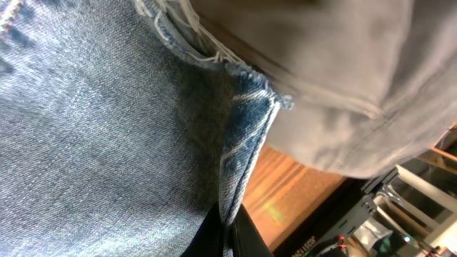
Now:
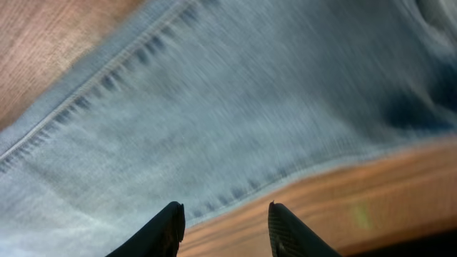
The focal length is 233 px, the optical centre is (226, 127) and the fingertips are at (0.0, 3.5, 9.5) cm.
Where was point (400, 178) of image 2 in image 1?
[287, 180]
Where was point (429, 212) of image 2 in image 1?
[312, 193]
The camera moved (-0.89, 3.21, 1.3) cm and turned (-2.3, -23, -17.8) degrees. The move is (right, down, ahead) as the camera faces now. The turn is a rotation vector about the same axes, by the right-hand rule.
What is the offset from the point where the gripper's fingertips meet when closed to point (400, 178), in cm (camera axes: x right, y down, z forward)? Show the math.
Same point in image 1: (287, 180)
Lens distortion: small
With the camera's turn undone = (287, 180) rotated by (2.3, 23, 17.8) degrees = (379, 215)
Parallax in y = 215 - 178 = 37 px
Pixels from centre = 215 - 127 = 88 px
Depth = (focal length · move down - pixels from centre · move ahead) / parallax = (233 · 3.21 - 88 · 1.3) / 37 = (747.93 - 114.4) / 37 = 633.53 / 37 = 17.1 cm
Right of the camera ≈ 13.0 cm
Down from the camera ≈ 3.8 cm
Offset = (right, down, depth) - fingertips = (13.0, 3.8, 17.1) - (0.0, 3.5, 9.5) = (13.0, 0.3, 7.6) cm
Between the fingers? no
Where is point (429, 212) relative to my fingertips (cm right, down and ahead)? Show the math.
Same point in image 1: (312, 193)
Lens distortion: small
With the camera's turn undone = (312, 193) rotated by (2.3, 23, 17.8) degrees = (408, 244)
Parallax in y = 244 - 212 = 32 px
Pixels from centre = 244 - 127 = 117 px
Depth = (focal length · move down - pixels from centre · move ahead) / parallax = (233 · 3.21 - 117 · 1.3) / 32 = (747.93 - 152.1) / 32 = 595.83 / 32 = 18.6 cm
Right of the camera ≈ 16.5 cm
Down from the camera ≈ 6.9 cm
Offset = (right, down, depth) - fingertips = (16.5, 6.9, 18.6) - (0.0, 3.5, 9.5) = (16.5, 3.4, 9.1) cm
Between the fingers? no
